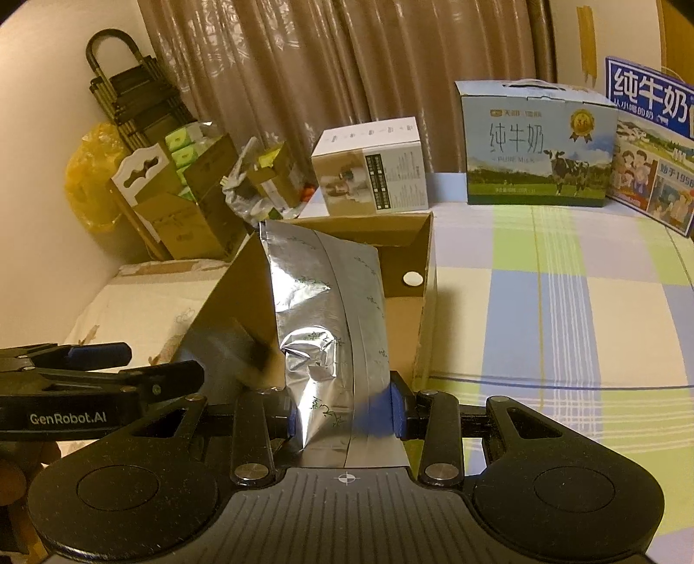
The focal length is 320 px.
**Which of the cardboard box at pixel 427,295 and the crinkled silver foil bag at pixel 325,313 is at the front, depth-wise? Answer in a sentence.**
Weighing the cardboard box at pixel 427,295 against the crinkled silver foil bag at pixel 325,313 for camera distance, the nearer is the crinkled silver foil bag.

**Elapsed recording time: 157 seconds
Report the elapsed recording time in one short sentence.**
The elapsed recording time is 157 seconds.

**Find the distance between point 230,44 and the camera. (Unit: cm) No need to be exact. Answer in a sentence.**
The estimated depth of point 230,44 from the camera is 114 cm.

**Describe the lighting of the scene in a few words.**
Fairly bright indoor lighting.

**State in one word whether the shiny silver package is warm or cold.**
Unknown

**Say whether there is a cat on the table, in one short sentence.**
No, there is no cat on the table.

